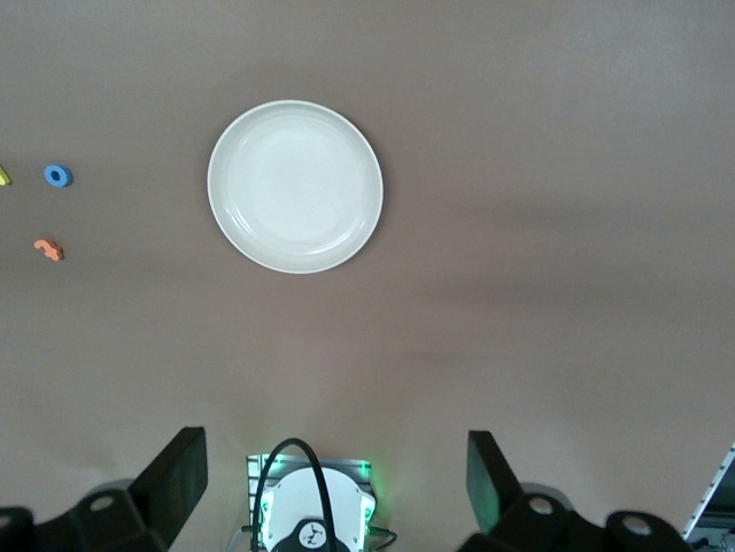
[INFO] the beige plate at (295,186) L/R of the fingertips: Left
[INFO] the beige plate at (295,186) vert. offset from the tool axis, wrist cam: Up by 124 mm
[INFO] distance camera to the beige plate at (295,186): 524 mm
